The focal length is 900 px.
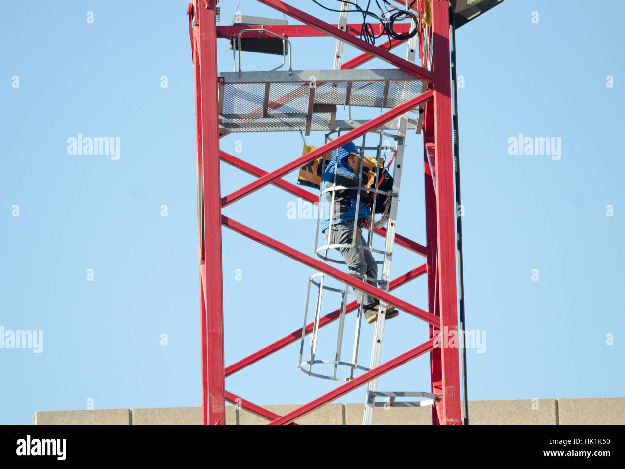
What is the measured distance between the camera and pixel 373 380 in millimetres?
10601

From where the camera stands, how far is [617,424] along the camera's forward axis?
15.1m

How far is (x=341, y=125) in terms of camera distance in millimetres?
12140

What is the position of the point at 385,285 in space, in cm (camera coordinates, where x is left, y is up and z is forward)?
(-93, -64, 1145)

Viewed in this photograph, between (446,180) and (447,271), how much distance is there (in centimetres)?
107

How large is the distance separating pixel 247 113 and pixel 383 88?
5.82ft

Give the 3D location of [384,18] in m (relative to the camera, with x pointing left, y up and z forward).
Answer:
(-1.00, 2.99, 12.52)

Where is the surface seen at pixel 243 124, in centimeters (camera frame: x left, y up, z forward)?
(91, 145, 1191)

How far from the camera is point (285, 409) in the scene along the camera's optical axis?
1502 cm

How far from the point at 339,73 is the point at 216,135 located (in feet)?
5.84

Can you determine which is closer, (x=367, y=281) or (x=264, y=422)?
(x=367, y=281)

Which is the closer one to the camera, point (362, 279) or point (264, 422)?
point (362, 279)

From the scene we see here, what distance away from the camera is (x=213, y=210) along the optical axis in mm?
10337

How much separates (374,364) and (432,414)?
1.78 meters

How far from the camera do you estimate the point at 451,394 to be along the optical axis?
33.6 ft

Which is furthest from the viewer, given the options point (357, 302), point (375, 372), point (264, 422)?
point (264, 422)

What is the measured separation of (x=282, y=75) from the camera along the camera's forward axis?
11.0 m

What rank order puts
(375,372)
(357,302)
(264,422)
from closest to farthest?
1. (375,372)
2. (357,302)
3. (264,422)

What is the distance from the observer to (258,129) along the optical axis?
12063 mm

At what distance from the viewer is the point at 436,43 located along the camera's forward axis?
434 inches

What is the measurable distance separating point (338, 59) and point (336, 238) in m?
2.61

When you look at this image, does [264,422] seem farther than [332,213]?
Yes

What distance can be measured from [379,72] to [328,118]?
50.2 inches
